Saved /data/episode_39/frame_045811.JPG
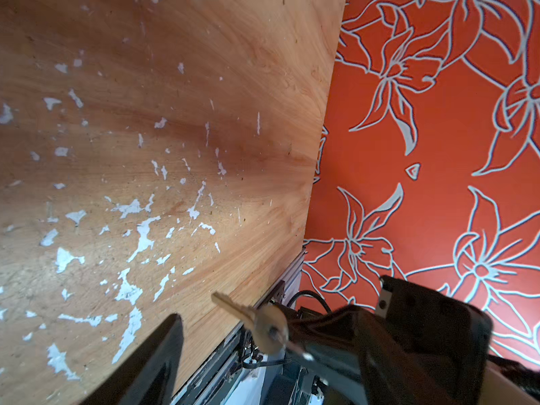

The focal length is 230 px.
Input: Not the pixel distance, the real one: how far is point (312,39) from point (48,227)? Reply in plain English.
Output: Straight line: 46.7 cm.
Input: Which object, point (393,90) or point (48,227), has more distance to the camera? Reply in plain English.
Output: Point (393,90), by depth.
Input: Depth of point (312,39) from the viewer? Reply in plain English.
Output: Depth: 41.9 cm.
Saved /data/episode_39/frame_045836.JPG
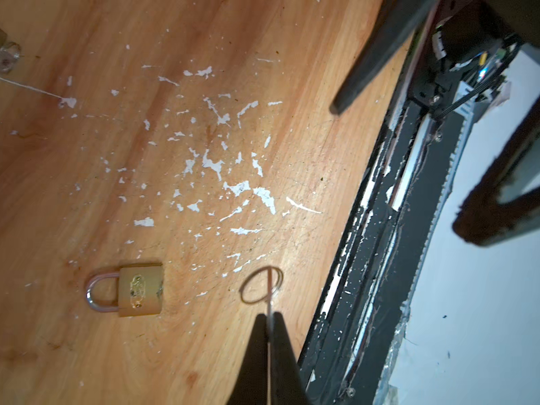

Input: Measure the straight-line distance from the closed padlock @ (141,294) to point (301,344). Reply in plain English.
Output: I'd say 19.9 cm.
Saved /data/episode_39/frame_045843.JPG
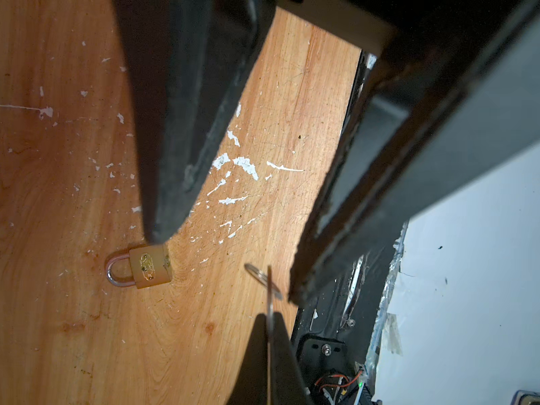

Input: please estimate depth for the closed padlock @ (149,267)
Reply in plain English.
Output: Depth: 27.5 cm.
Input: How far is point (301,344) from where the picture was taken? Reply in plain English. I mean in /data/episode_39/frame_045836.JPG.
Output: I'd say 29.4 cm.
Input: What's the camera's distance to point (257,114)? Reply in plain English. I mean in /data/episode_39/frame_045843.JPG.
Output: About 28.6 cm from the camera.
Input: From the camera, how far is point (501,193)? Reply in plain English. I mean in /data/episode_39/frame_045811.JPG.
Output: 55.6 cm or so.
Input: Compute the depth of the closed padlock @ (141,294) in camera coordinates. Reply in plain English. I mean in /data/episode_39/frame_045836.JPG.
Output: Looks like 23.6 cm.
